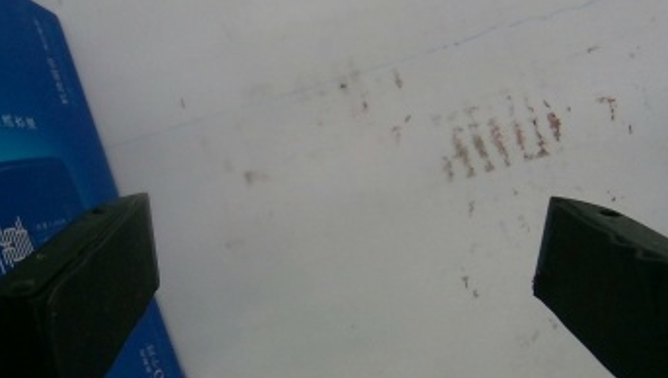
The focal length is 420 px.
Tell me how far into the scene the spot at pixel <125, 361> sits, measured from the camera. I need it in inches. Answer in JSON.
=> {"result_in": 7.9}
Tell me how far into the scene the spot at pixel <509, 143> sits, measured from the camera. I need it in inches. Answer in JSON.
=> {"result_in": 10.0}
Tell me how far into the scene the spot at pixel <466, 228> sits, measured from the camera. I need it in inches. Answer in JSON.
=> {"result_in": 10.2}
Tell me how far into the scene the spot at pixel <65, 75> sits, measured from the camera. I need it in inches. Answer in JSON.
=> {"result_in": 8.7}
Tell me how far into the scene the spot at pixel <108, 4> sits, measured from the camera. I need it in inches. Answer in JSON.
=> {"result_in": 9.2}
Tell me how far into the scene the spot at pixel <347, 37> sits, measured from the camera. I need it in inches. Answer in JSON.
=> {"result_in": 9.6}
